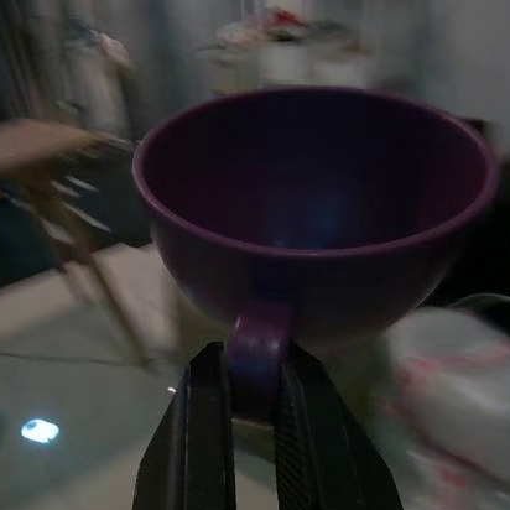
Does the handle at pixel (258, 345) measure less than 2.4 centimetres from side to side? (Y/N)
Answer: Y
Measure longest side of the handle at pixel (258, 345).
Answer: approximately 2.5 centimetres
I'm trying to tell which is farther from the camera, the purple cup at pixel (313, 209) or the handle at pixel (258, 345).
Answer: the purple cup
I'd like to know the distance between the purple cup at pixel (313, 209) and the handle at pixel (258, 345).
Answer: approximately 8.6 centimetres
